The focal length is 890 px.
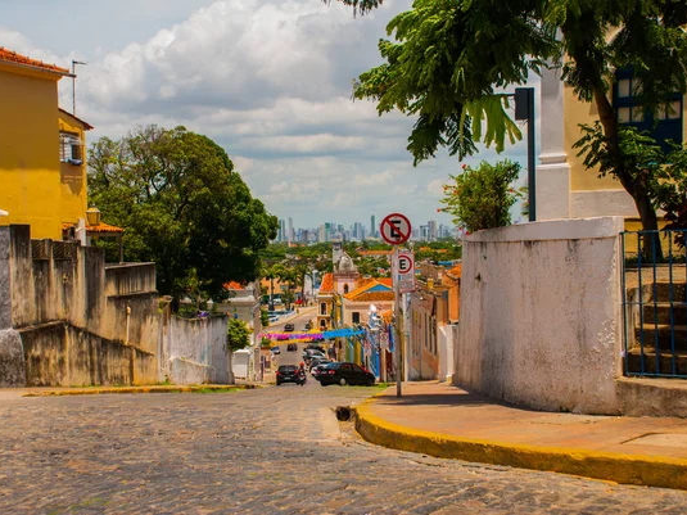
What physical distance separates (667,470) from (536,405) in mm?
3412

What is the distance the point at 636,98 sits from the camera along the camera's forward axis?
39.2 feet

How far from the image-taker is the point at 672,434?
287 inches

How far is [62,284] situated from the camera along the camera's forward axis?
19.0m

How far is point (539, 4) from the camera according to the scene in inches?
393

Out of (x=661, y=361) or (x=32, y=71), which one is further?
(x=32, y=71)

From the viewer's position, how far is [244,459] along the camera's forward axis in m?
8.09

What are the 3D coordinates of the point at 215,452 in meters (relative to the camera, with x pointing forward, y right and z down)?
(8.52, -1.23, 1.86)

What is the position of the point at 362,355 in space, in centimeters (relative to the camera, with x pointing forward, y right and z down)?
(6054, 131, 662)

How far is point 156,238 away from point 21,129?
61.3 feet

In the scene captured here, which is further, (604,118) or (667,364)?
(604,118)

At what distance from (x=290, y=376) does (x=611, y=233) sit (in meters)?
38.6

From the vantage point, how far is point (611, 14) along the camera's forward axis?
966 centimetres

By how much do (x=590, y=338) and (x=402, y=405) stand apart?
2.88 m

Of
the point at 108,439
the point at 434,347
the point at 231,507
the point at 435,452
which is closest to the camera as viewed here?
the point at 231,507

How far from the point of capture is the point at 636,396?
27.7ft

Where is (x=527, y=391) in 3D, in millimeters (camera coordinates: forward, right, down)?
(9835, 2021, 1470)

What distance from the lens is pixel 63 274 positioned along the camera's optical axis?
19166 mm

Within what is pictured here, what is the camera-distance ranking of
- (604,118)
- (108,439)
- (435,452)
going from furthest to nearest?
(604,118) > (108,439) > (435,452)

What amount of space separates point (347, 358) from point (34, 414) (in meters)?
64.0

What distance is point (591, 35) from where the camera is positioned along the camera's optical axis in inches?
406

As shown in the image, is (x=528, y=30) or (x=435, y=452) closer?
(x=435, y=452)

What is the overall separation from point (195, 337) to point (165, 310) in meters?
4.03
